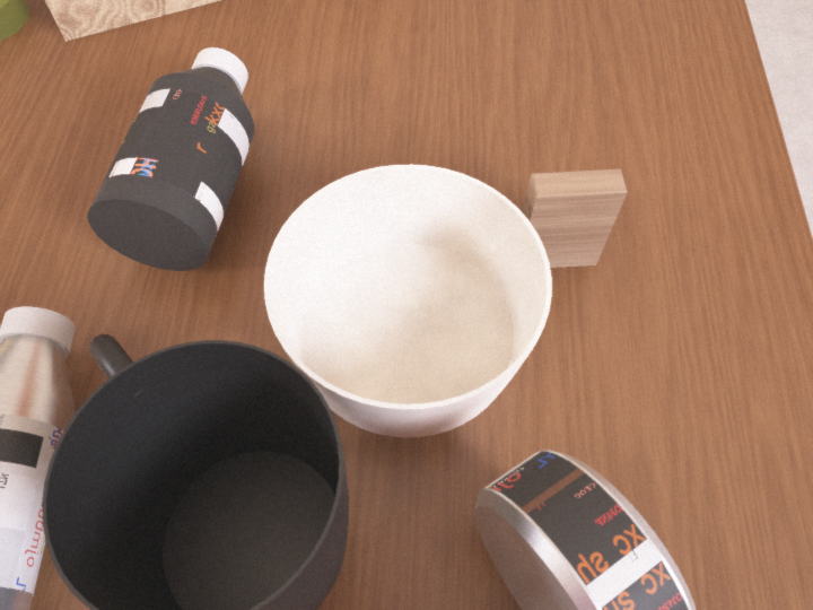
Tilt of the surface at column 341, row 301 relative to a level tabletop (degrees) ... 0°
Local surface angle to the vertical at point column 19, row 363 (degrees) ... 61°
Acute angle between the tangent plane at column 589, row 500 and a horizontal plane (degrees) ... 19°
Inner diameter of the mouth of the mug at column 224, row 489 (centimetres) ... 8.7 cm
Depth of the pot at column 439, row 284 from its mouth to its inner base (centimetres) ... 5.2 cm
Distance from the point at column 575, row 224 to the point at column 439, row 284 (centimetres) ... 7.4 cm
